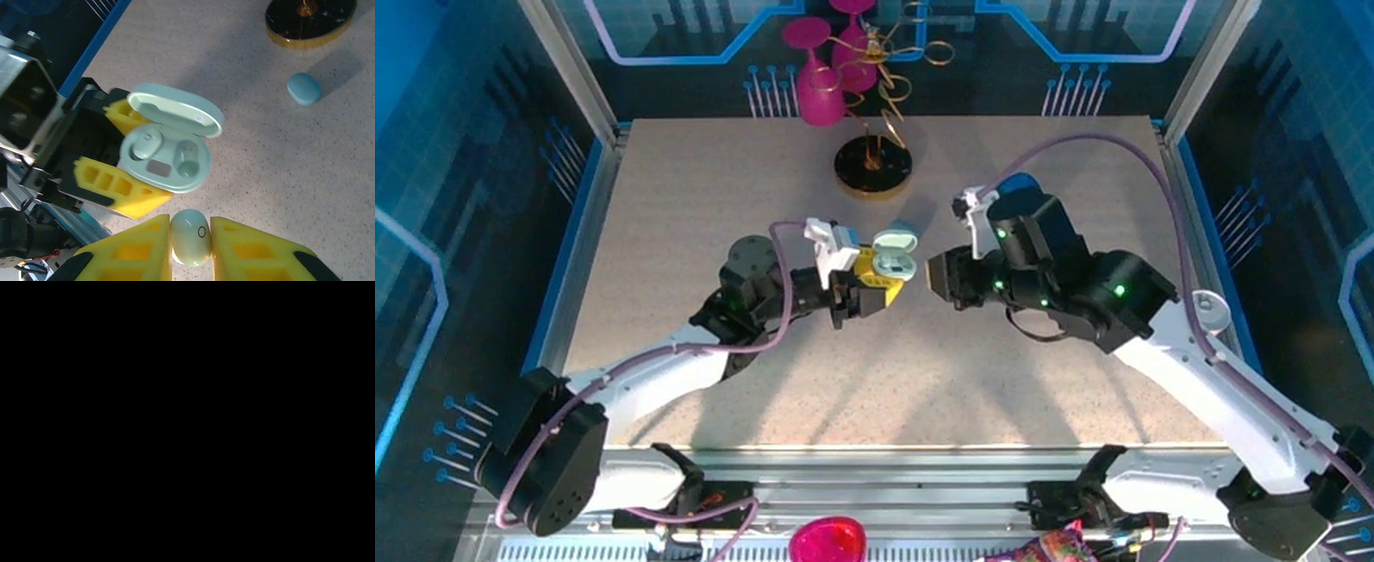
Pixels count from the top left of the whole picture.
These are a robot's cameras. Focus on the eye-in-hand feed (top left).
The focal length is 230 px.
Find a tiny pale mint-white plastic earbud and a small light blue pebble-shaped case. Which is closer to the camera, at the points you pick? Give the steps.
Tiny pale mint-white plastic earbud: pixel (190, 240), depth ≈ 8.3 cm
Small light blue pebble-shaped case: pixel (305, 89), depth ≈ 37.5 cm
Comparison: 8.3 < 37.5
Closer to the camera: tiny pale mint-white plastic earbud
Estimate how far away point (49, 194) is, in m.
0.165
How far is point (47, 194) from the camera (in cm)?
16.4
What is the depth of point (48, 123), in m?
0.167
